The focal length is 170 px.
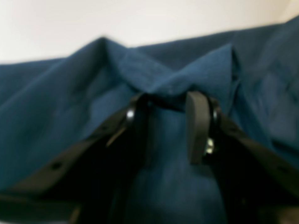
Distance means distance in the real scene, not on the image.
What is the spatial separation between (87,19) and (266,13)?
22.3cm

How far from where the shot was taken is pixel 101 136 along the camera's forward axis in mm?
81

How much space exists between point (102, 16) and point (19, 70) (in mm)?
77

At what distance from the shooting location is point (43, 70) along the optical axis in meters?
0.13

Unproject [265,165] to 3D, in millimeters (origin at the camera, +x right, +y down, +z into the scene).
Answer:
(41, 19, 55)

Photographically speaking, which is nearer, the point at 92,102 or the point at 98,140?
the point at 98,140

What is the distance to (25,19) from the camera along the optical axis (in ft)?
0.45

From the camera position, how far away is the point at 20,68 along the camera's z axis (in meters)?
0.13

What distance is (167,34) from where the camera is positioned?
0.534ft

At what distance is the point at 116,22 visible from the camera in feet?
0.50

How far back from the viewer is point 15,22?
0.14 m

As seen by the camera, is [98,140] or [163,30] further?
[163,30]

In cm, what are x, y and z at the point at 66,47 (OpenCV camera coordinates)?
(-6.3, -5.0, 13.9)

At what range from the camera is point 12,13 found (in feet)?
0.45

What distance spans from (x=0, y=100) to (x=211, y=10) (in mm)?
206

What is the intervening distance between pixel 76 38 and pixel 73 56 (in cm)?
1.9

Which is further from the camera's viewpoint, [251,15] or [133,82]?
[251,15]
